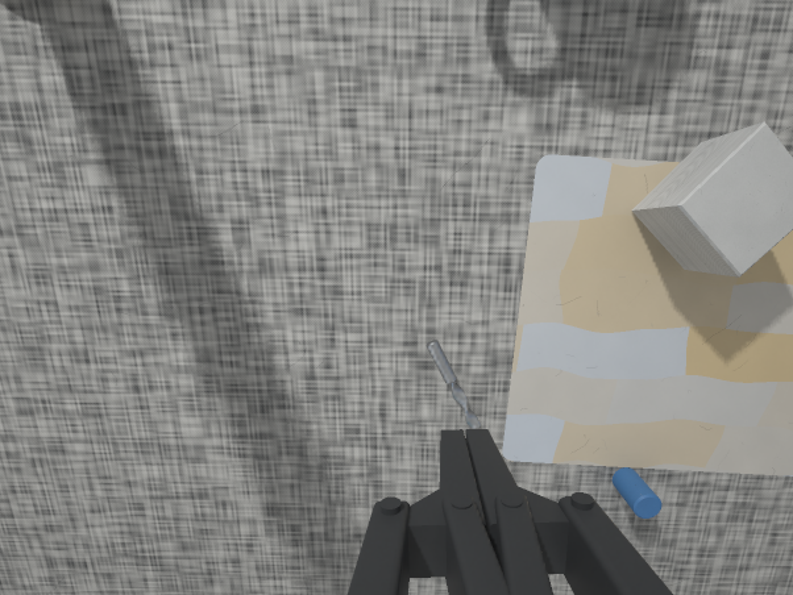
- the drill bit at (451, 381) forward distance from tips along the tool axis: 6.7in
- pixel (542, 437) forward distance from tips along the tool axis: 7.0in
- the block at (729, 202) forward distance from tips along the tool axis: 4.6in
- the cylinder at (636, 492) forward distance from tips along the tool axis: 5.7in
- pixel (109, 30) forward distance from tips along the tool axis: 7.1in
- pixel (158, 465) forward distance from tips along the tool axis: 7.2in
